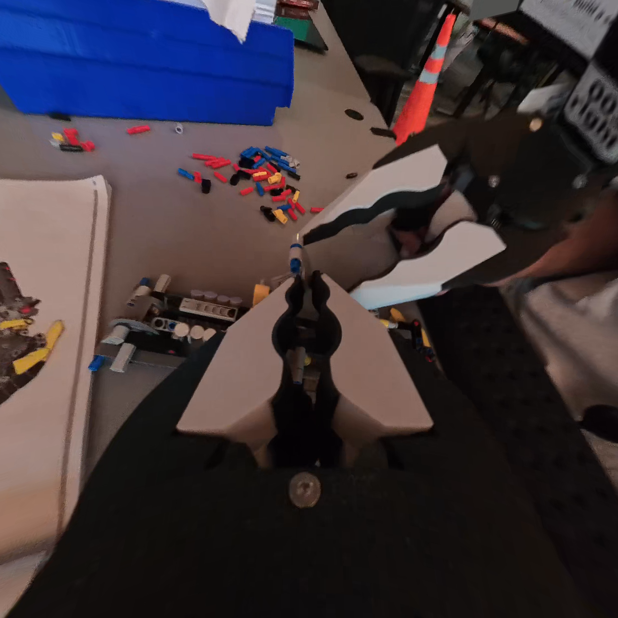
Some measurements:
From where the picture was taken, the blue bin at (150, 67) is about 26 centimeters away.
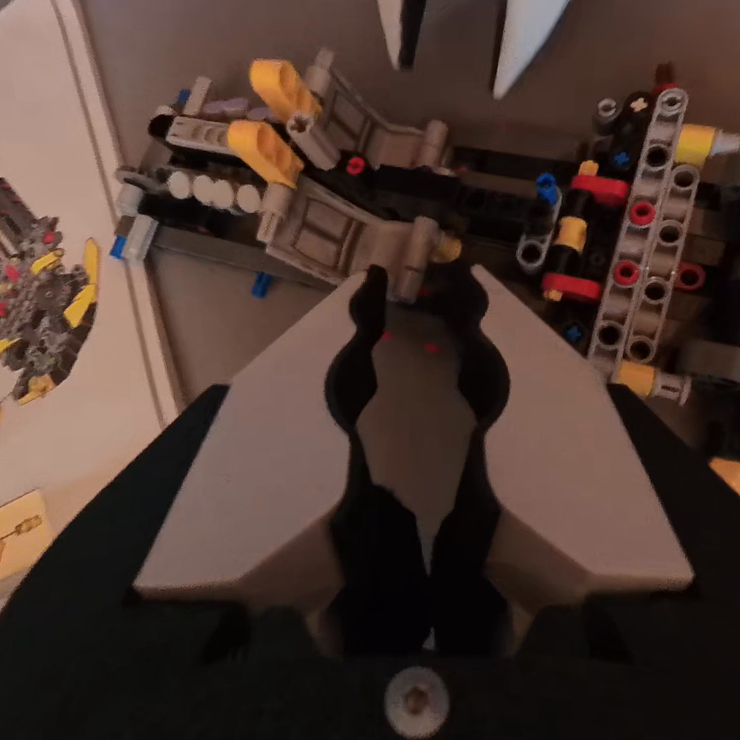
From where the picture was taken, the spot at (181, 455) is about 9 centimeters away.
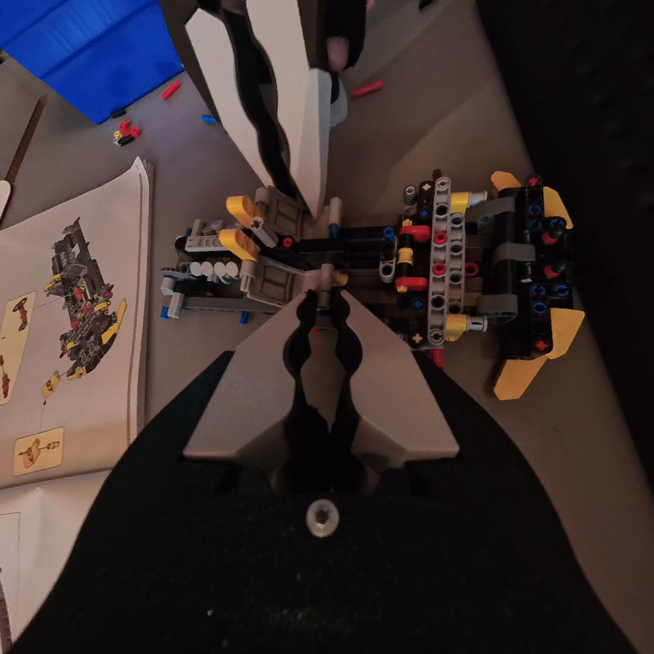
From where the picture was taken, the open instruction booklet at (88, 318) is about 21 centimeters away.
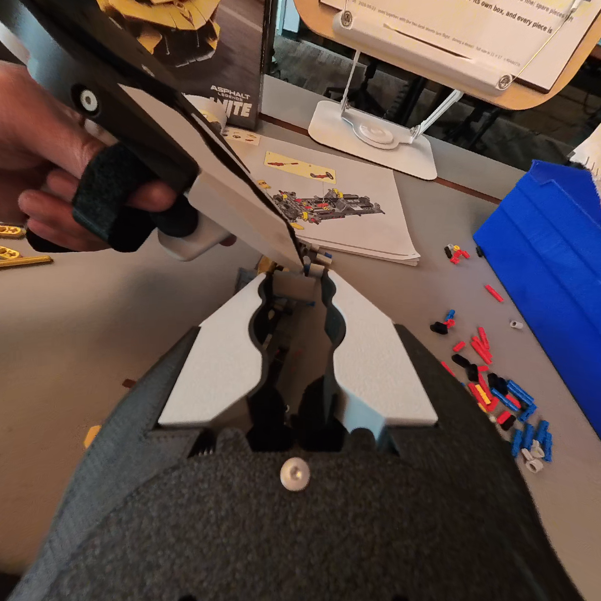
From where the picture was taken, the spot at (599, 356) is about 22 centimeters away.
